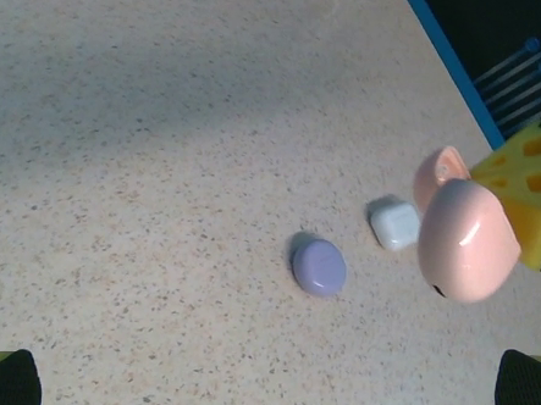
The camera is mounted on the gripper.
depth at the spot at (302, 188): 44.4 cm
the closed purple case at (319, 266) to the closed white case at (395, 223) straight line: 11.3 cm
depth to the closed white case at (395, 223): 46.4 cm
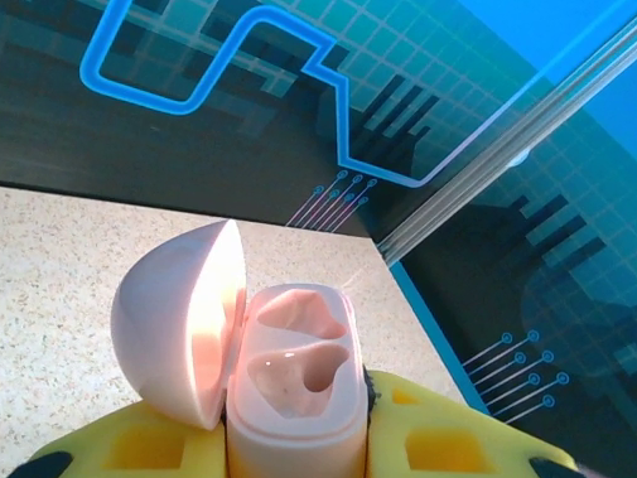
depth at the open case at (293, 406): 7.2 cm
the spot at (163, 397) to the spot at (218, 233) straight line: 2.9 cm
depth to the spot at (183, 344): 6.1 cm
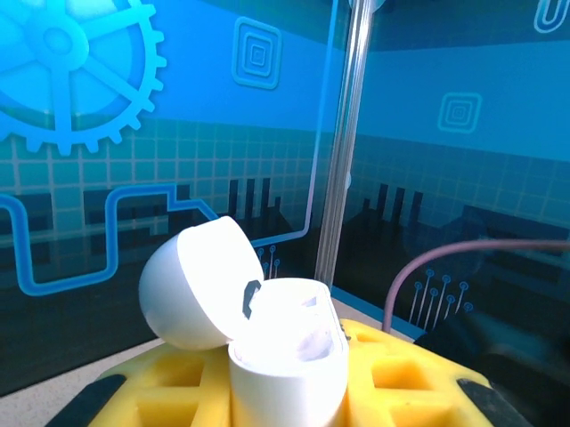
depth at the spot at (169, 48): 54.1 cm
the white charging case at (287, 378) to the spot at (472, 122) straight line: 74.5 cm
depth to the white charging case at (287, 378): 5.2 cm
